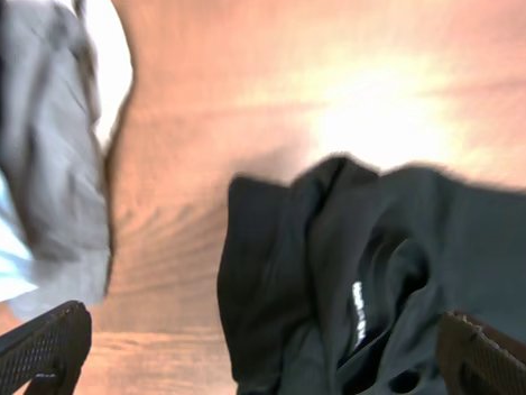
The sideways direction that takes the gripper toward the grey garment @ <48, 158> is left.
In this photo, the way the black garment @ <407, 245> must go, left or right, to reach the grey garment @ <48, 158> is left.
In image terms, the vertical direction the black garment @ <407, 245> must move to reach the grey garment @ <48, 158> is up.
